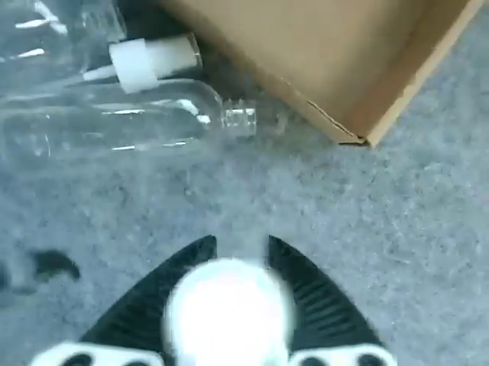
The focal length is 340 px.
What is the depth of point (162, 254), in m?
0.194
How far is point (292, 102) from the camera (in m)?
0.172
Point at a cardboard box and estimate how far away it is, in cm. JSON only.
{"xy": [348, 61], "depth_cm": 18.9}
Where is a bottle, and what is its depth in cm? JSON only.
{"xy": [50, 37], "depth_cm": 17.0}
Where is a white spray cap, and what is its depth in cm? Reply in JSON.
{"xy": [141, 61], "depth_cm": 16.5}
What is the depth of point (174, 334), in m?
0.082
